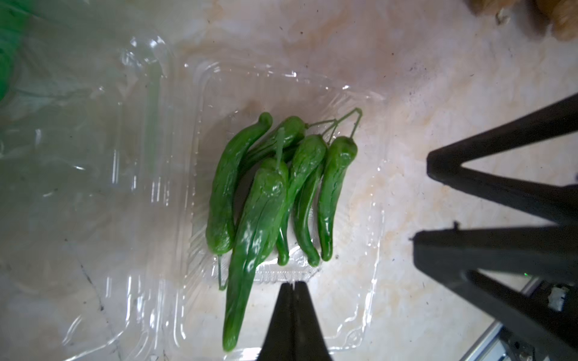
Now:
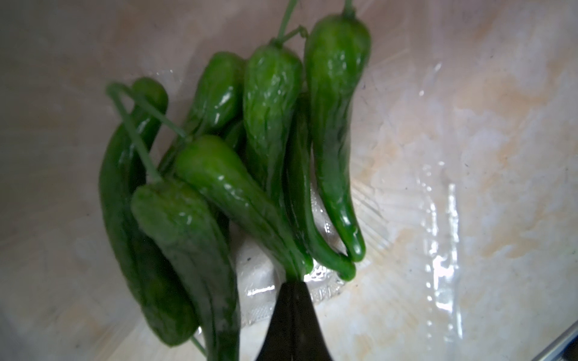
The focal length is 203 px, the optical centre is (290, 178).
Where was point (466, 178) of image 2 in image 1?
[421, 201]
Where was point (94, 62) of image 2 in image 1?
[230, 126]
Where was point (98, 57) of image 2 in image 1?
[232, 124]
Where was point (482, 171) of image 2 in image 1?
[430, 197]
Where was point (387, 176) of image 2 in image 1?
[376, 196]
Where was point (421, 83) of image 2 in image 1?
[393, 146]
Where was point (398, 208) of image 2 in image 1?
[383, 217]
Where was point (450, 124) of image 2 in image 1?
[410, 168]
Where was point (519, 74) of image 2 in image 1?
[444, 144]
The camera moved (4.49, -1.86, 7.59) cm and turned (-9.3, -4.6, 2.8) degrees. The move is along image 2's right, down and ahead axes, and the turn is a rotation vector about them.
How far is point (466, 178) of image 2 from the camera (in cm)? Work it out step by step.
Same point in image 1: (421, 201)
Lens distortion: small
Without the rotation = (421, 201) rotated by (9.3, 4.6, -2.8) degrees = (445, 161)
Disparity in x = 445 - 466 = -21 px
Pixels from centre = 445 - 290 = 155 px
Depth = (focal length * move right - pixels from centre * move ahead) / disparity = (203 * 4.49 - 155 * 7.59) / (-21) = (911.47 - 1176.45) / (-21) = -264.98 / (-21) = 12.6 cm
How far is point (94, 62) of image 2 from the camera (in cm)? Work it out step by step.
Same point in image 1: (230, 126)
Lens distortion: small, but non-square pixels can throw off triangulation
Estimated depth: about 8.6 cm
